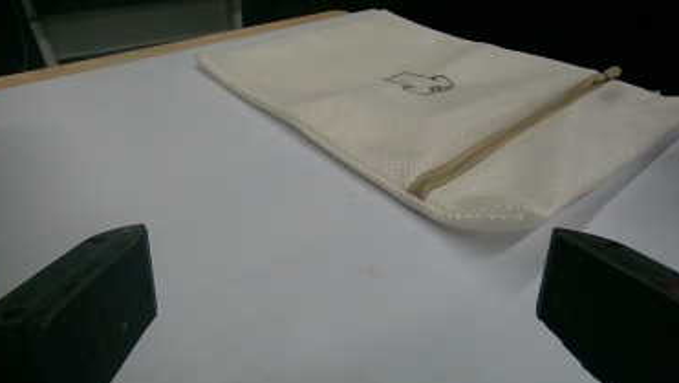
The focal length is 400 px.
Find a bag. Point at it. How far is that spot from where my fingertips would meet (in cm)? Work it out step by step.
Where the fingertips would meet: at (341, 246), depth ≈ 11.4 cm
Bag: at (451, 101), depth ≈ 36.9 cm
Ahead = object depth - fingertip depth = 36.9 - 11.4 = 25.5 cm
Right of the fingertips ≈ 12.4 cm
Down from the fingertips ≈ -11.8 cm
Distance = sqrt(ahead^2 + right^2 + down^2) = sqrt(25.5^2 + 12.4^2 + (-11.8)^2) = 30.7 cm
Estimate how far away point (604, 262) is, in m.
0.073
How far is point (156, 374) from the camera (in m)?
0.180
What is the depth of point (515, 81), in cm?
39.9
